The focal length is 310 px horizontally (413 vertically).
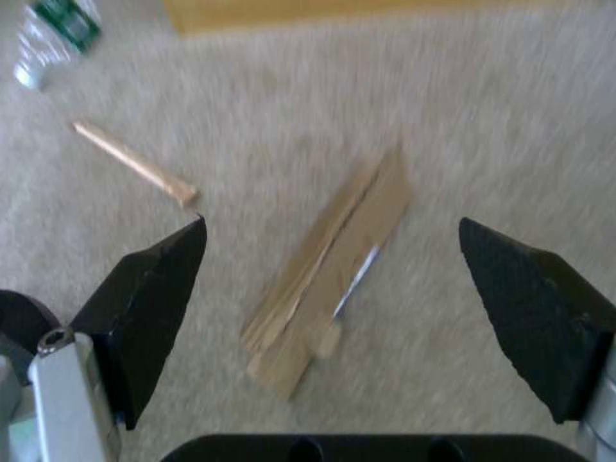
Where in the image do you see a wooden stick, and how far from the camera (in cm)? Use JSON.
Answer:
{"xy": [135, 163], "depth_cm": 42.1}

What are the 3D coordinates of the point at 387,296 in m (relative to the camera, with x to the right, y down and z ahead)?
(0.073, 0.047, 0.292)

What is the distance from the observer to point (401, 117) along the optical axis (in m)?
0.361

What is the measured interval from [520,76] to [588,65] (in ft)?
0.216

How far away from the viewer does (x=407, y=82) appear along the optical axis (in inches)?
14.86

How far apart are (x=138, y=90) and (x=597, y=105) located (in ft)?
1.949

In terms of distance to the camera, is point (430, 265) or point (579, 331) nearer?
point (579, 331)

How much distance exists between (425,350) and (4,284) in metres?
0.515

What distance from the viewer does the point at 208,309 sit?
0.325 meters

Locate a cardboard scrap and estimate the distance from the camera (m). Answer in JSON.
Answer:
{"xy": [333, 276], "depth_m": 0.273}

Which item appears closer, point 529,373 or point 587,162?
point 529,373

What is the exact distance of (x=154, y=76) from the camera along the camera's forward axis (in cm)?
49.0

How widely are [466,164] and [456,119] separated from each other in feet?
0.154

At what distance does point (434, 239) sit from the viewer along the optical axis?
0.301 metres

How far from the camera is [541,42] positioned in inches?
14.07

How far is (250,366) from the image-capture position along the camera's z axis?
0.285 metres

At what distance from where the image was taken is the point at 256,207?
1.176ft

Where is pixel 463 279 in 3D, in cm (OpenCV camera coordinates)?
(14.1, 3.4, 28.2)

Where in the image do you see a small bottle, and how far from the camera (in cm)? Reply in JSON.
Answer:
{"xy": [55, 36], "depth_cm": 53.3}

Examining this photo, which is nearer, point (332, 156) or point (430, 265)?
point (430, 265)
